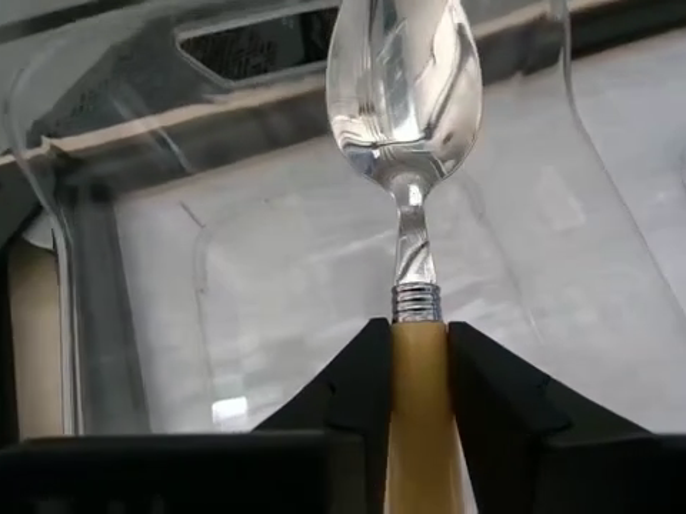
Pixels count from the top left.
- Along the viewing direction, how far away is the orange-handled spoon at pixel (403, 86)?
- 4.5 inches
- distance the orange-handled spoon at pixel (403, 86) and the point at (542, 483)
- 3.6 inches
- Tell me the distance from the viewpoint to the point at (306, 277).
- 8.9 inches
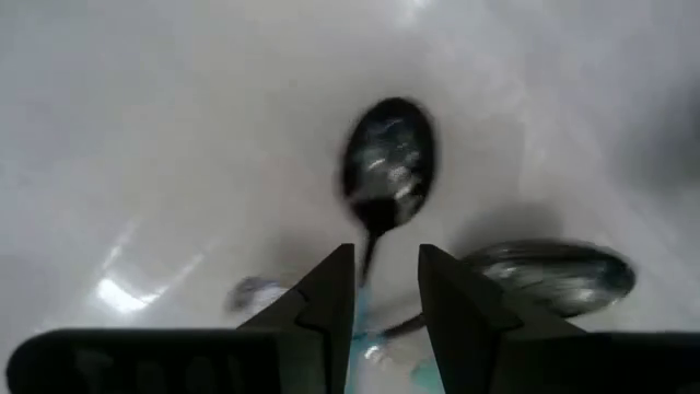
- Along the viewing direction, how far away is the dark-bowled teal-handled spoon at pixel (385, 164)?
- 4.7 inches
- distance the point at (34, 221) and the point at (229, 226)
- 3.4 inches
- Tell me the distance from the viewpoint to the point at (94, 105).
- 5.3 inches
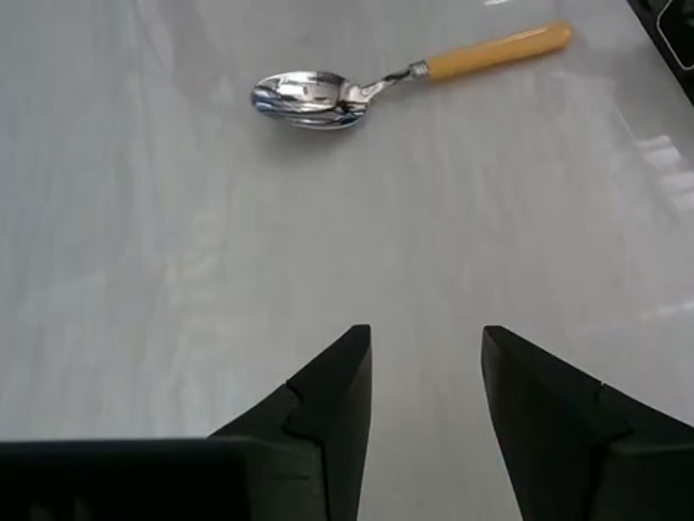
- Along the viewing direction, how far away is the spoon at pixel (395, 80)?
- 10.1 inches
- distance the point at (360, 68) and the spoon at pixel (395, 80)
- 1.0 inches
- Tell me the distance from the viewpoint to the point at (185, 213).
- 9.3 inches
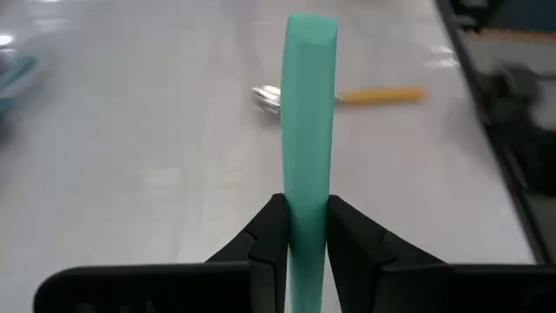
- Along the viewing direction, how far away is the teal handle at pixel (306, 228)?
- 3.7 inches
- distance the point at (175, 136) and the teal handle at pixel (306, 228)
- 9.7 inches
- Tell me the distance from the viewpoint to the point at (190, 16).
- 16.3 inches
